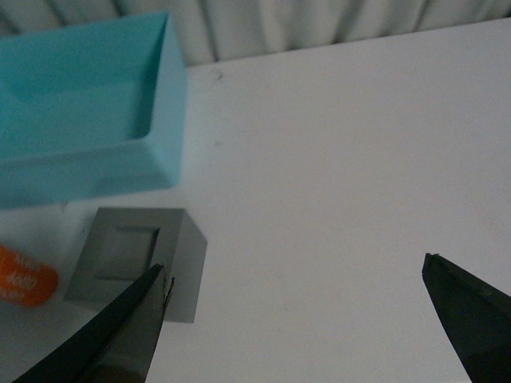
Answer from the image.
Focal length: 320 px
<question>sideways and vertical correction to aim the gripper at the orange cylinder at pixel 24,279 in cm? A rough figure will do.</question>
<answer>24 cm to the left and 16 cm down</answer>
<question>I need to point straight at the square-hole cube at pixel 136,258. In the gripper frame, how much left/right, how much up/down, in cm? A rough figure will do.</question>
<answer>11 cm to the left and 12 cm down</answer>
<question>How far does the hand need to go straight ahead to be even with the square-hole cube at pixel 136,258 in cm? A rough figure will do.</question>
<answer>14 cm</answer>
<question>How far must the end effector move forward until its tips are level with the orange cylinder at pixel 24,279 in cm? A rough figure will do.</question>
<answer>15 cm</answer>
